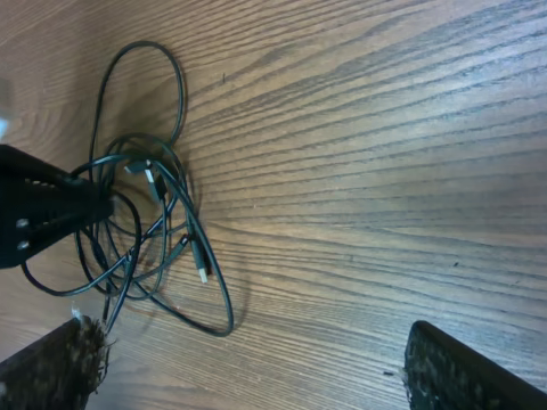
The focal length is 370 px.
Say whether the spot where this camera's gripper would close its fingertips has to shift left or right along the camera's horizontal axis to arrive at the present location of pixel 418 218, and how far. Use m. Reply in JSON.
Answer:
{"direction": "right", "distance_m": 0.088}

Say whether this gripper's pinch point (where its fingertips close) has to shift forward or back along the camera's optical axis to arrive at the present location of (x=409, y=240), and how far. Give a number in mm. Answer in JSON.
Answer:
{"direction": "forward", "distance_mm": 128}

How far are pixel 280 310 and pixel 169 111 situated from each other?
0.185 m

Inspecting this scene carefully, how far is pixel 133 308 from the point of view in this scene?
382 millimetres

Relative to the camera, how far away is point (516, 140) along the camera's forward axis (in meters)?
0.186

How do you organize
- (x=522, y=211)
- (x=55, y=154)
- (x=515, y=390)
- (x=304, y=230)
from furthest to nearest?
(x=55, y=154), (x=304, y=230), (x=522, y=211), (x=515, y=390)

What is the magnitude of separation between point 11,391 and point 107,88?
33.5 cm

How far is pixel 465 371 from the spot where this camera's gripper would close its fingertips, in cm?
4.7

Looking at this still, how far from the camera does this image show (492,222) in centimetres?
19.9

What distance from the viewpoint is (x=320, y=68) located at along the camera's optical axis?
231 millimetres

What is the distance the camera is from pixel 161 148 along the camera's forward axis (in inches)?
12.48

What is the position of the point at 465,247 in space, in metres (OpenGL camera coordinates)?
(0.106, -0.024, -0.208)

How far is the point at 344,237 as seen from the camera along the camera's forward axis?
0.244m

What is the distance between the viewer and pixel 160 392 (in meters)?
0.385

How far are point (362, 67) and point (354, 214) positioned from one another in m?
0.089

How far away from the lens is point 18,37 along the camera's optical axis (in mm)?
407

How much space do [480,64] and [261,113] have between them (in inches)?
5.24

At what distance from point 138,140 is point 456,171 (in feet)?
0.847

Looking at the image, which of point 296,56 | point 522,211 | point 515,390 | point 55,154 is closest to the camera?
point 515,390

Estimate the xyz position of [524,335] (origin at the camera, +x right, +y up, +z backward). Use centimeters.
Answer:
(13.3, -6.9, -20.0)

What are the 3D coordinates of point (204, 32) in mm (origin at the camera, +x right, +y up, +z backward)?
(-51, 129, -272)

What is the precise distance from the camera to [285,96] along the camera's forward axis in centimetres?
24.7

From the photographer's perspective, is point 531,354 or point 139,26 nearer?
point 531,354

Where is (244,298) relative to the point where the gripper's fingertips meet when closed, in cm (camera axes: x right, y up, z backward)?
(-2.0, -4.2, -20.4)

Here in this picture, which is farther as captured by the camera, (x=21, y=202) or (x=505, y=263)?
(x=21, y=202)

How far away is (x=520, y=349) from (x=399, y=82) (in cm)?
15.9
